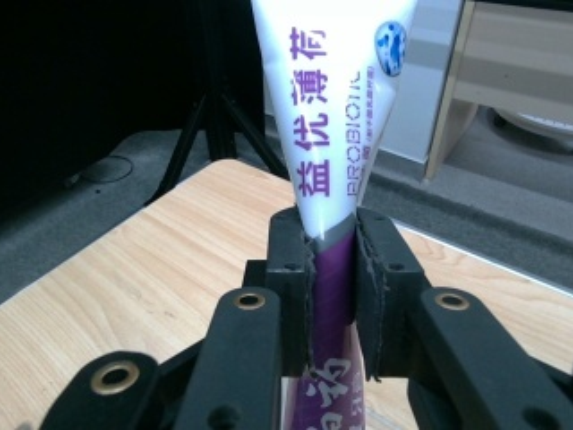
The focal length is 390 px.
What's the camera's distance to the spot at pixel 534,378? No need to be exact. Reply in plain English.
Approximately 5 centimetres.
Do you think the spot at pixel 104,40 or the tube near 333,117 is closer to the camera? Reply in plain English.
Pretty sure it's the tube near 333,117.
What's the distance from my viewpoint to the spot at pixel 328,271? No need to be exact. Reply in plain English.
I'd say 9 centimetres.
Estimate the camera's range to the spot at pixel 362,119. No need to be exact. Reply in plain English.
It's roughly 9 centimetres from the lens.
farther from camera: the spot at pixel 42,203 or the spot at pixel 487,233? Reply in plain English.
The spot at pixel 42,203, by depth.
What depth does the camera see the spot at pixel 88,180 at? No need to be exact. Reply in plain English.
Looks like 161 centimetres.
